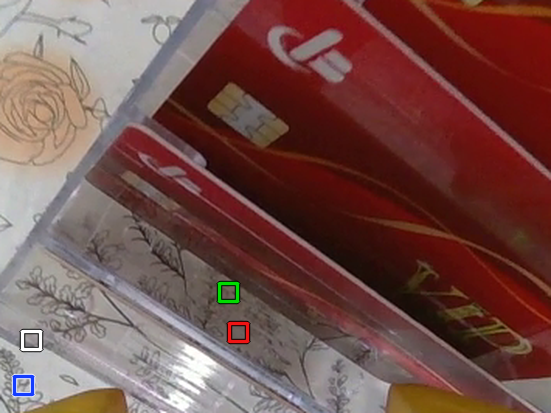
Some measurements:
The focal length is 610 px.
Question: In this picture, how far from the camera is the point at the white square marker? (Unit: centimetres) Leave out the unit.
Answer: 15.1

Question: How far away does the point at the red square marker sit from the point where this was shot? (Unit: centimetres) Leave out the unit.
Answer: 16.4

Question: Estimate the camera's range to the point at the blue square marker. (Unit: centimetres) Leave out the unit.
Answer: 15.2

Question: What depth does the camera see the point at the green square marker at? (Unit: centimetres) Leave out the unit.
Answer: 16.2

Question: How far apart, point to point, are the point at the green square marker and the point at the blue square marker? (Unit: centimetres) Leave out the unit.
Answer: 5.7

